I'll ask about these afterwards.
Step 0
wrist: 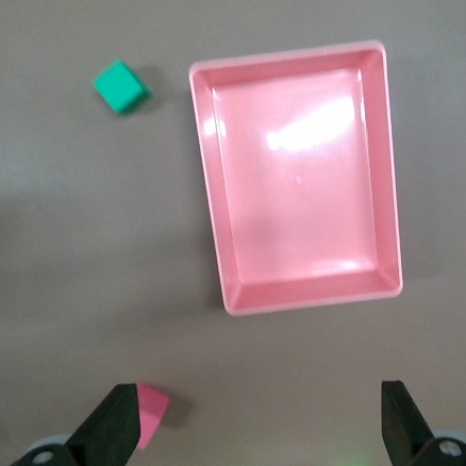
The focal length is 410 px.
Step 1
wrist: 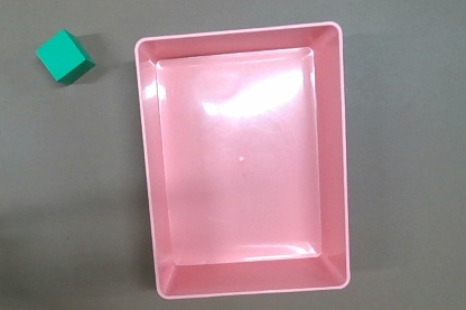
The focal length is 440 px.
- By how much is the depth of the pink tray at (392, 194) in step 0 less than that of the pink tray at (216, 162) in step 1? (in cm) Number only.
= 8.6
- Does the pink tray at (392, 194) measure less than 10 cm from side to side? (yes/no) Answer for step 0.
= No.
